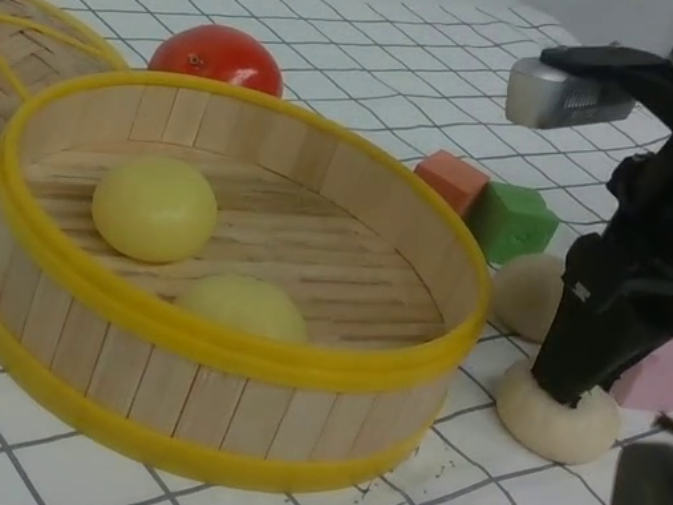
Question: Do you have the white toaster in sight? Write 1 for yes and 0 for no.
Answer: 0

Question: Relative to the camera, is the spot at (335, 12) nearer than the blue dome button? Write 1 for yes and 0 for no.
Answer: Not found.

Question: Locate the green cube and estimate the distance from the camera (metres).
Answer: (511, 218), 0.672 m

